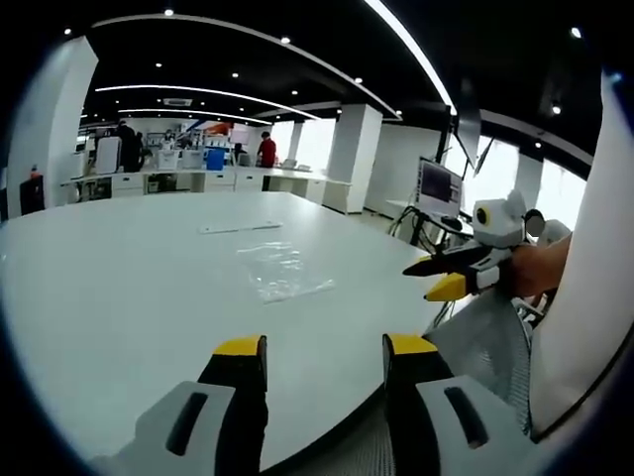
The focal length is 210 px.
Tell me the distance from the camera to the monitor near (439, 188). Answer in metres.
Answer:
roughly 0.89m
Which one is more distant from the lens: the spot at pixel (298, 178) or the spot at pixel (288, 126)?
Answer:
the spot at pixel (288, 126)
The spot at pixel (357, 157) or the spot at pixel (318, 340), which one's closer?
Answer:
the spot at pixel (318, 340)
